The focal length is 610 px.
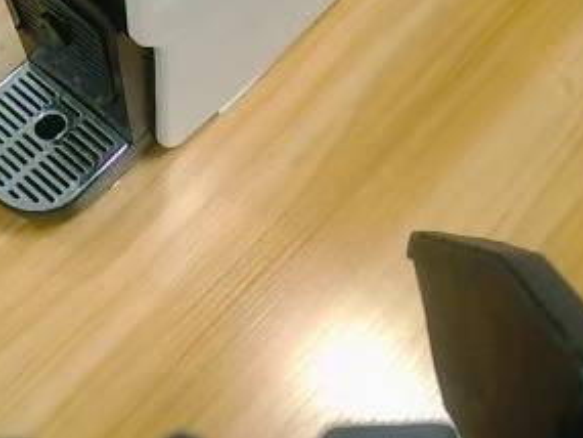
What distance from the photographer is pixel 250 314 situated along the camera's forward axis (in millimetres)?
340

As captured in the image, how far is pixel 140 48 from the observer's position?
27.9 centimetres

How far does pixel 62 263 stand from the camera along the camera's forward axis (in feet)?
1.078

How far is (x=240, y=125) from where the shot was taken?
39.0cm

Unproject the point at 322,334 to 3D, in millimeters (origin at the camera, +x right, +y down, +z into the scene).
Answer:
(18, 64, 344)

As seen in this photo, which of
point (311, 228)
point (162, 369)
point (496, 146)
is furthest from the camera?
point (496, 146)

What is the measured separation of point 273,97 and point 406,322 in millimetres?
161

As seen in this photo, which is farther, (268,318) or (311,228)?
(311,228)

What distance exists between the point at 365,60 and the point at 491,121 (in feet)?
0.288

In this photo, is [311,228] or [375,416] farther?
[311,228]

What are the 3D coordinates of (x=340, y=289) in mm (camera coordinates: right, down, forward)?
(28, 41, 358)

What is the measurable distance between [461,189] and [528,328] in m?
0.316

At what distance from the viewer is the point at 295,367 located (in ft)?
1.092

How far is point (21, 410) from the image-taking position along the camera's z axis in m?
0.290

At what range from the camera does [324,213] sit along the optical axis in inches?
14.80

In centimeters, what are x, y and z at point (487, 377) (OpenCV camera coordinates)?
(3.1, 2.6, 10.4)

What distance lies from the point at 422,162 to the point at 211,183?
0.427 feet

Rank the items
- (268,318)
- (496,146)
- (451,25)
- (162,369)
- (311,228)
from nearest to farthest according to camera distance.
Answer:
(162,369)
(268,318)
(311,228)
(496,146)
(451,25)

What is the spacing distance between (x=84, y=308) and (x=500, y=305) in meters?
0.265

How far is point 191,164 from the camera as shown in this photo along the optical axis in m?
0.372

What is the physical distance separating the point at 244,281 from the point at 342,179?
90mm

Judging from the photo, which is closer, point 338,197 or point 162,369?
point 162,369

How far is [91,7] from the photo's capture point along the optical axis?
0.841 feet
